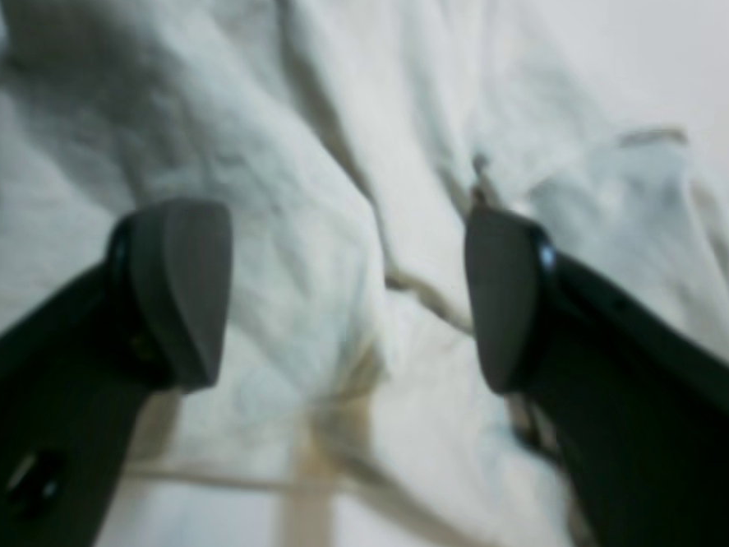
Say how far pixel [603, 498] is from pixel [51, 266]. Give it in inches. -> Taking depth into account, pixel [603, 498] and pixel [51, 266] are 6.0 inches apart.
distance from camera to pixel [280, 462] (inches)? -> From the lens, pixel [280, 462] is about 6.5 inches away.
Pixel [603, 498] and pixel [355, 177]: which one is nearer to the camera? -> Of pixel [603, 498] and pixel [355, 177], the one in front from the camera's view is pixel [603, 498].
Tell me the distance from the camera to pixel [692, 362]. Give it in inches. -> Pixel [692, 362] lies at roughly 2.3 inches from the camera.
What distance separates pixel [280, 462] from pixel [692, 362] (inches)? -> Straight-line distance, pixel [280, 462] to pixel [692, 362]: 5.6 inches.
What is the direct line distance between pixel [355, 177] and pixel [40, 124] (inches)? -> The direct distance between pixel [355, 177] and pixel [40, 124] works out to 4.3 inches.
